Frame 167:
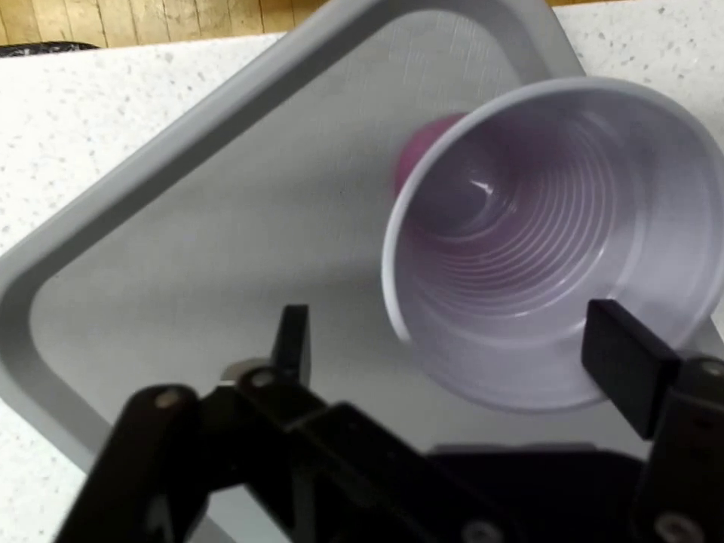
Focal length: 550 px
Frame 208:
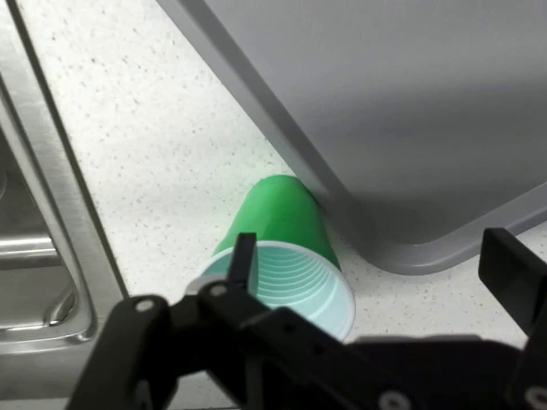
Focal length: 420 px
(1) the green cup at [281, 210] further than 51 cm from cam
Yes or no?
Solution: no
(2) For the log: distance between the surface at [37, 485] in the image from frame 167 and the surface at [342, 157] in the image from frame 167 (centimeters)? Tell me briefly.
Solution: roughly 25.0 cm
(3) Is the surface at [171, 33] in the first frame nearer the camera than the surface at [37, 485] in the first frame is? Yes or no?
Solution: no
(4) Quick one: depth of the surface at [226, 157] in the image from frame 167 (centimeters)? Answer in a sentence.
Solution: It's roughly 24.4 cm from the lens.
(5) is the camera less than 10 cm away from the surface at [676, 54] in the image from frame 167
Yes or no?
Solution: no
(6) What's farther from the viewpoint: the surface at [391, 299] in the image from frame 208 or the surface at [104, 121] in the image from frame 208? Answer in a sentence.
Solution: The surface at [391, 299] in the image from frame 208 is farther.
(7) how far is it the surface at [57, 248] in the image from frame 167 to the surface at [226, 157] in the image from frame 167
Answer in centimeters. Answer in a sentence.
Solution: It comes to 8.5 cm.
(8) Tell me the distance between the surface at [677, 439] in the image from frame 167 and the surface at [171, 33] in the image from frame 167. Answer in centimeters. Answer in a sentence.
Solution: The distance is about 110.2 cm.
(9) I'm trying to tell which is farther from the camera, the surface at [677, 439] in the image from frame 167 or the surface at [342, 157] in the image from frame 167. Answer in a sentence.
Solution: The surface at [342, 157] in the image from frame 167 is further away.
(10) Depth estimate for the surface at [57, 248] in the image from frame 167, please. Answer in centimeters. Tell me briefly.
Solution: Somewhere near 24.1 cm.
